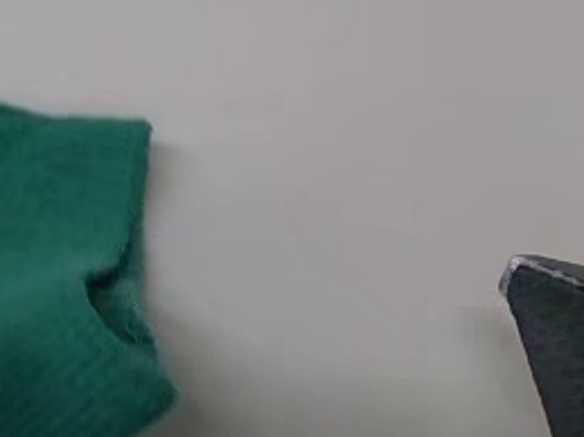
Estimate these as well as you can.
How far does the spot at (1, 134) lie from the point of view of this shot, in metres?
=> 0.127 metres
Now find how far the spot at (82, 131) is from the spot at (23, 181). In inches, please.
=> 0.5 inches
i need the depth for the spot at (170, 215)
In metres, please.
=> 0.136 metres
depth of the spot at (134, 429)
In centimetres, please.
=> 10.0 centimetres
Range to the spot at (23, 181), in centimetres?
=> 12.3 centimetres
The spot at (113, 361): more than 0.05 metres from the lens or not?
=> Yes
